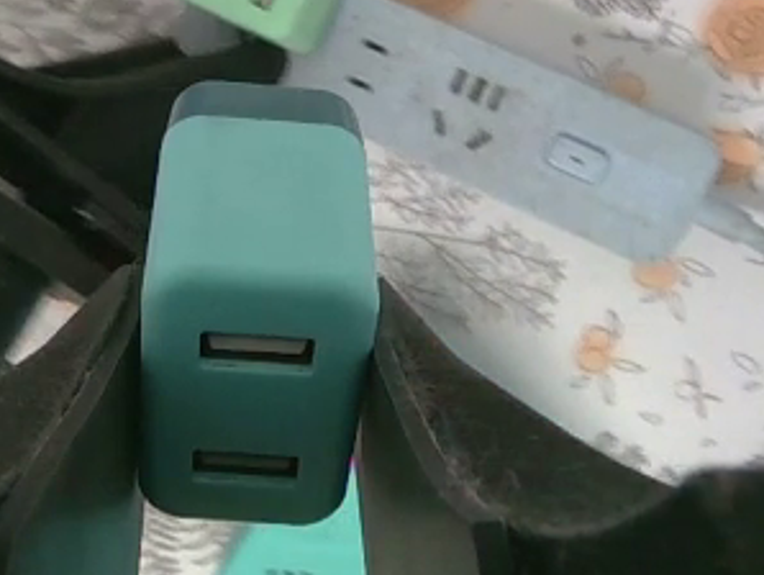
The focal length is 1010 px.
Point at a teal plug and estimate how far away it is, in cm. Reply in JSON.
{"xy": [257, 278], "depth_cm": 11.0}
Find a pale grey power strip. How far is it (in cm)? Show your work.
Location: (514, 129)
Edge pixels: (475, 186), (528, 63)
Span in pixels = √((528 - 475)² + (186 - 63)²) = 134 px
Actual span ≈ 4.1 cm
Distance = focal length × actual span / span in pixels = 1010 × 4.1 / 134 = 30.9 cm
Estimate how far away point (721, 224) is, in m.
0.31
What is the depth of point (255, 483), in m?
0.12
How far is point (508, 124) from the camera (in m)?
0.31
